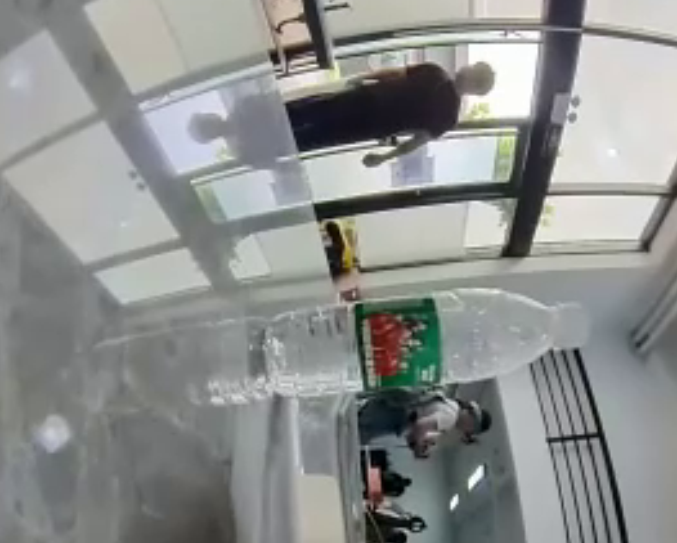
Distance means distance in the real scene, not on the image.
(1) Say how far pixel (639, 189) is from pixel (505, 122).
Solution: Approx. 192 centimetres
(2) Pixel (135, 81) from pixel (639, 420), distance?
Solution: Approx. 616 centimetres
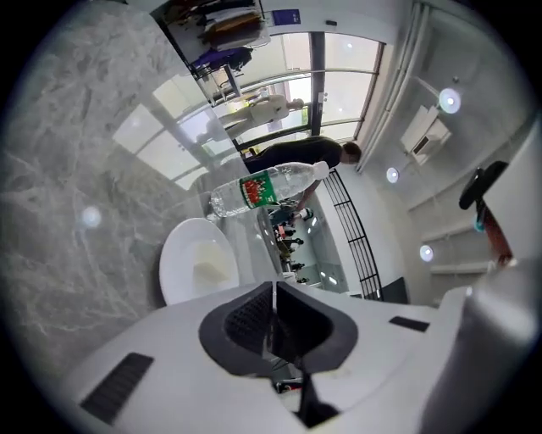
(3) Say how far pixel (341, 177) is from pixel (164, 271).
Solution: Approx. 618 centimetres
(4) Pixel (368, 173) from pixel (337, 250), distance?
Solution: Approx. 382 centimetres
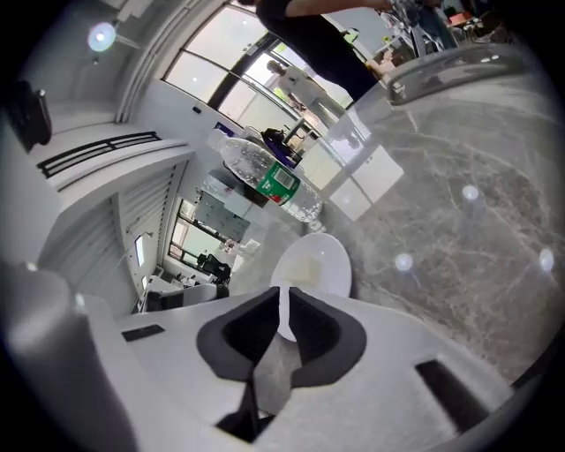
(5) Say how far pixel (237, 161) is from pixel (184, 250).
Solution: Approx. 594 centimetres
(6) Pixel (297, 222) from pixel (182, 168), distance?
Solution: Approx. 409 centimetres
